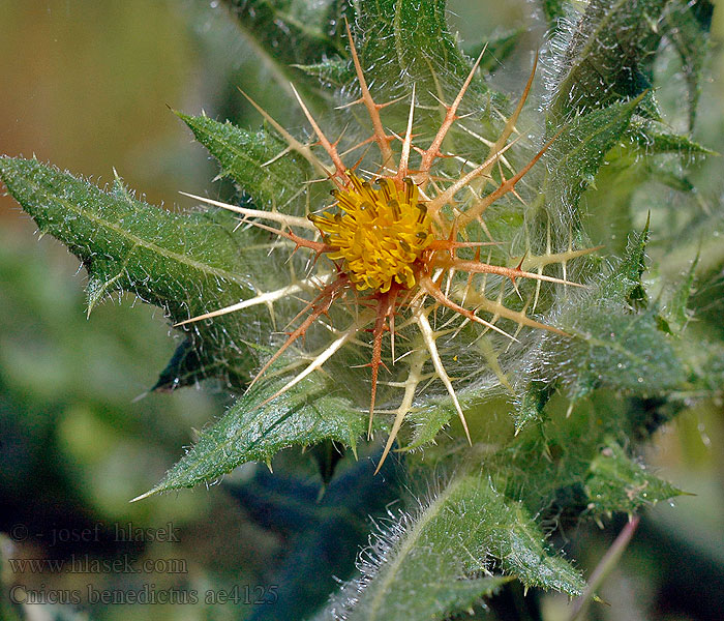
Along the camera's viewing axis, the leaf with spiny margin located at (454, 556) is 90 millimeters out.
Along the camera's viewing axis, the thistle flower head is 89 millimeters out.
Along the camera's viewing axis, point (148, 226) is 98 millimeters out.
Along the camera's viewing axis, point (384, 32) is 98 millimeters out.
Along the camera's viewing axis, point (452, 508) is 95 millimeters out.
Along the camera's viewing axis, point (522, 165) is 101 millimeters out.
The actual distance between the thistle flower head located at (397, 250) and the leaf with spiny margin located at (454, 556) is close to 27 millimeters.
